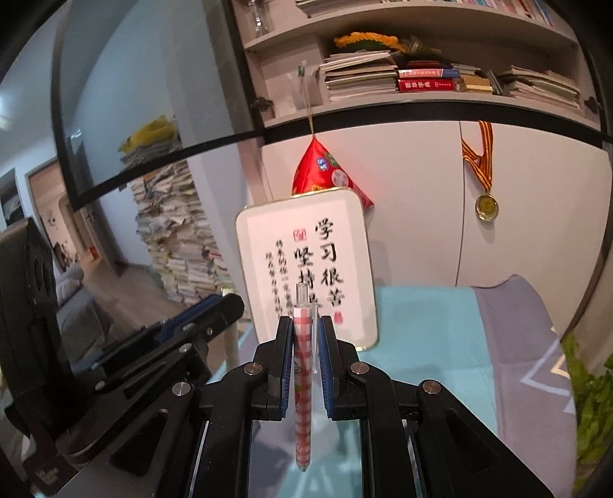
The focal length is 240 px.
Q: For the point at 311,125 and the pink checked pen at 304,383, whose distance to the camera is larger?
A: The point at 311,125 is the more distant one.
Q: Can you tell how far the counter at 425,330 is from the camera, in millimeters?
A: About 331 mm.
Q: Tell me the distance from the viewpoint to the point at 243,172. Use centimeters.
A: The point at 243,172 sits about 58.1 cm away.
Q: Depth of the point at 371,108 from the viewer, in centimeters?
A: The point at 371,108 sits about 44.2 cm away.
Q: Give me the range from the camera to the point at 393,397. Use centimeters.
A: 6.1 cm from the camera.
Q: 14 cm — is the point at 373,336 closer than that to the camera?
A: No
